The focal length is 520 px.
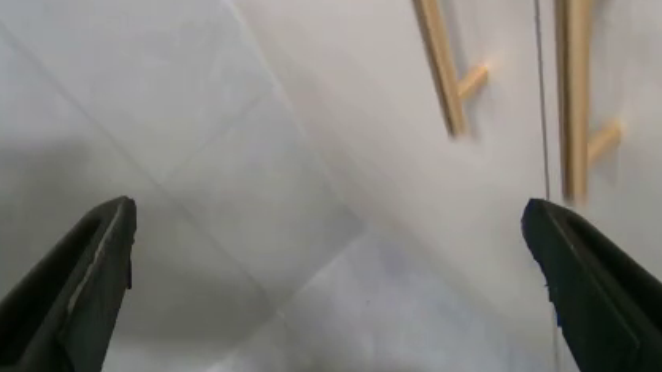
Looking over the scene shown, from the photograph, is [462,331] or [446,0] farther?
[462,331]

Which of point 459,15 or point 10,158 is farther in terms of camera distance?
point 10,158

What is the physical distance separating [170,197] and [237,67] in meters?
0.196

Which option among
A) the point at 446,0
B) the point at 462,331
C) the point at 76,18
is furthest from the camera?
the point at 462,331

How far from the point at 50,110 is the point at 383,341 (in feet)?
1.896

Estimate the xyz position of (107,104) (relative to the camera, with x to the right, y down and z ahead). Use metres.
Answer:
(-0.260, -0.095, 0.592)

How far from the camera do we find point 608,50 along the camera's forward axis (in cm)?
24.7

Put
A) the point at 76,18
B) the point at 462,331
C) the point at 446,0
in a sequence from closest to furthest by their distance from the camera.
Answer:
the point at 446,0 → the point at 76,18 → the point at 462,331

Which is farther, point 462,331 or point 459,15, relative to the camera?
point 462,331

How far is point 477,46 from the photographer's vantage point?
316mm

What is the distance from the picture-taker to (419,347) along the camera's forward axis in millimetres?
795

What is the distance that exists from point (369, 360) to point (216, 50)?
1.691ft

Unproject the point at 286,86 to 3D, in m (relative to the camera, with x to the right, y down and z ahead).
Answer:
(-0.060, -0.130, 0.692)

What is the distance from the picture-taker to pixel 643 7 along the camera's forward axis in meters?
0.219

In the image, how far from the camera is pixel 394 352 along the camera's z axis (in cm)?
80.7

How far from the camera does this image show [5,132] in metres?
0.544

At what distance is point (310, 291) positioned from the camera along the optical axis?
0.927m

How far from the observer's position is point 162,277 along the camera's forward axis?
75.1cm

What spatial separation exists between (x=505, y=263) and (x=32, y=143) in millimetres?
529

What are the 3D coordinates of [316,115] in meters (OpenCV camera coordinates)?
(-0.020, -0.091, 0.681)

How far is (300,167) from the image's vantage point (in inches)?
31.66

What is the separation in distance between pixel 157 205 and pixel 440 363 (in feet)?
1.537

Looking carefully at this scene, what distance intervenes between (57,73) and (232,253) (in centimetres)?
37.1
